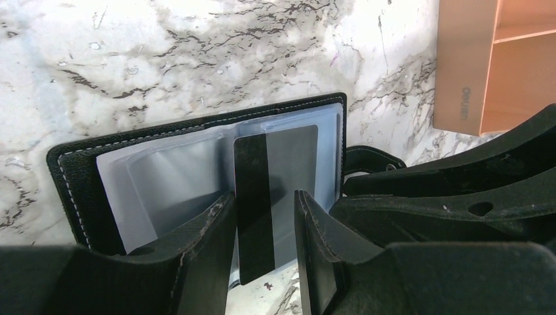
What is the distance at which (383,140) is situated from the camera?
0.774ft

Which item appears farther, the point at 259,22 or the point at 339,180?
the point at 339,180

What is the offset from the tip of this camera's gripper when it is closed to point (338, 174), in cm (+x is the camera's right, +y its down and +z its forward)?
(4.5, -1.0, 3.6)

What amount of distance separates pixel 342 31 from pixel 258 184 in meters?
0.107

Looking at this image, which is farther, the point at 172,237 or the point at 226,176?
the point at 226,176

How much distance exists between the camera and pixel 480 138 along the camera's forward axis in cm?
39.4

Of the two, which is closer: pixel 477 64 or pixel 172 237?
pixel 172 237

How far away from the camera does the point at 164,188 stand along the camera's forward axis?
0.121 m

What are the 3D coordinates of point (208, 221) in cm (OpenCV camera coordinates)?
(-2.5, 2.1, 9.9)

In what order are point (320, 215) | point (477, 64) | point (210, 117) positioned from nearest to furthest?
point (320, 215) → point (210, 117) → point (477, 64)

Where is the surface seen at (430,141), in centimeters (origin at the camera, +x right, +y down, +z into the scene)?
(15.6, -2.0, 29.5)

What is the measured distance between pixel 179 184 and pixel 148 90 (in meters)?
0.041

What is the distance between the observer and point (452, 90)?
0.258 metres

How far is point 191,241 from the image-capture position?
0.265ft

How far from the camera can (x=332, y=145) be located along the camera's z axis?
0.175 metres

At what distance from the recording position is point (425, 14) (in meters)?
0.225

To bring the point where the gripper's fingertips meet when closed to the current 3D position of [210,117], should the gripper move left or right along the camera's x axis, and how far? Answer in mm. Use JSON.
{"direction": "left", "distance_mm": 26}

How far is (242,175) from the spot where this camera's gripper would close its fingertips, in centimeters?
1.9

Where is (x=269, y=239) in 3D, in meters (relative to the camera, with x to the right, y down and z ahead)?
(-0.007, 0.044, 0.160)

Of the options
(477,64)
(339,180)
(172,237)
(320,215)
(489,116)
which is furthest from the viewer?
(489,116)

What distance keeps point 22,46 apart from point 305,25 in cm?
12.2

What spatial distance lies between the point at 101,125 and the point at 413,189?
0.167 metres

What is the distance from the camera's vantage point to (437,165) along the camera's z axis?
0.167 metres

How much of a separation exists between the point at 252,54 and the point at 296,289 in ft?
0.557

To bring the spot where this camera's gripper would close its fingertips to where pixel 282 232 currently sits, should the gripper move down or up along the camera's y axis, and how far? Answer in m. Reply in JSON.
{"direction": "down", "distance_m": 0.023}

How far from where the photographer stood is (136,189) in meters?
0.114

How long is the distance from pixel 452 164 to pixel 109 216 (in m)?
0.174
